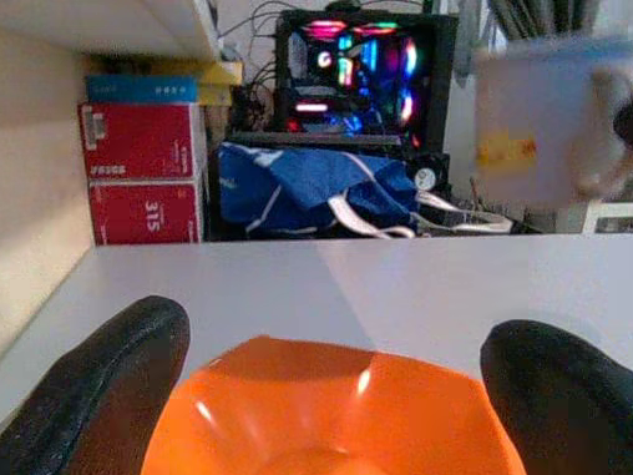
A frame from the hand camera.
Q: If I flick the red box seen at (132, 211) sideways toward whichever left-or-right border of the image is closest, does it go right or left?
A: left
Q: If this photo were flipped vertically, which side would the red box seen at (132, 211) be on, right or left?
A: left
